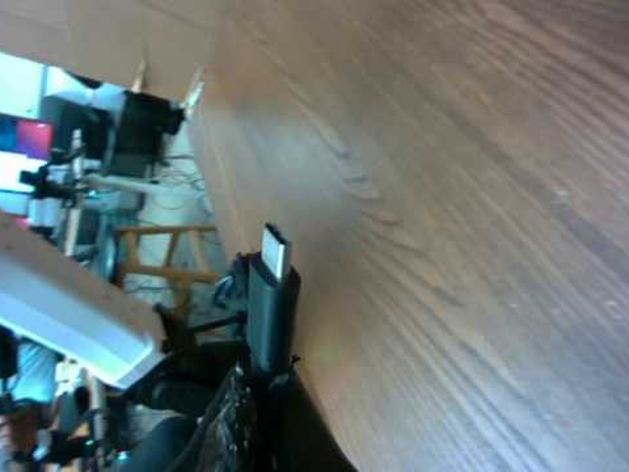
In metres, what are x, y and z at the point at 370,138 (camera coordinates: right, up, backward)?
(0.050, 0.089, -0.394)

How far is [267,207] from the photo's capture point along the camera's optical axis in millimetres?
537

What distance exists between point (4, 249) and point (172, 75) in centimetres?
60.9

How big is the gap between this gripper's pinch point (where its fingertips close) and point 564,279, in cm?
21.7

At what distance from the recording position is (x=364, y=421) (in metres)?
0.365

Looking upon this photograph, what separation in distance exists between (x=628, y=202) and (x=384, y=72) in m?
0.225

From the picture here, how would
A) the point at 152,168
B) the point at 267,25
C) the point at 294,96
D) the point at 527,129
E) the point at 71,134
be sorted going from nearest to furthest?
the point at 527,129 < the point at 294,96 < the point at 267,25 < the point at 71,134 < the point at 152,168

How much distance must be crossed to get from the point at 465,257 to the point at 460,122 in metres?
0.098

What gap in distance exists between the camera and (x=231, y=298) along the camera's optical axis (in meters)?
0.528

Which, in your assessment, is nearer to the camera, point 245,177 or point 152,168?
point 245,177

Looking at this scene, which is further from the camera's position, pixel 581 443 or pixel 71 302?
pixel 71 302

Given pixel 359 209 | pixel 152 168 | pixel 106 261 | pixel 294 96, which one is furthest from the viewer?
pixel 152 168

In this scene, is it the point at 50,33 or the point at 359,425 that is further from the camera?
the point at 50,33

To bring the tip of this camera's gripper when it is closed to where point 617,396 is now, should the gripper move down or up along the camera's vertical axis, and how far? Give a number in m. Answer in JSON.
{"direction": "down", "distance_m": 0.046}

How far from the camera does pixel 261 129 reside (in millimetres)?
573

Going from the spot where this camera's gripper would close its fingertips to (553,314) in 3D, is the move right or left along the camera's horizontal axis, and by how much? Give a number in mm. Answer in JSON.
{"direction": "right", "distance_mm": 145}

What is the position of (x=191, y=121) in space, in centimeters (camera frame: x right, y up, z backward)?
(-24.3, 22.7, -82.1)

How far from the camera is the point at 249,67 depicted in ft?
2.053

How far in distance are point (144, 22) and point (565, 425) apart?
0.772 meters

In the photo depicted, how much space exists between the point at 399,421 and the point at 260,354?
0.945 feet

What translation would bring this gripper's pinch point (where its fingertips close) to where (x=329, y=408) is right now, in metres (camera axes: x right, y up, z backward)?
(0.023, -0.128, -0.308)

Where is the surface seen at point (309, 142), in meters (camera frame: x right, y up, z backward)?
(-0.006, 0.104, -0.474)

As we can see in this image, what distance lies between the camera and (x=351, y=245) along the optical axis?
0.401m

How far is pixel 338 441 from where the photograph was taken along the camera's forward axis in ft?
1.275

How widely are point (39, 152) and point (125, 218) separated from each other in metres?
1.001

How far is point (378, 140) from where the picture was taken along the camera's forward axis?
38.6cm

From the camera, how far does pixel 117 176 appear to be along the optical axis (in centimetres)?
324.2
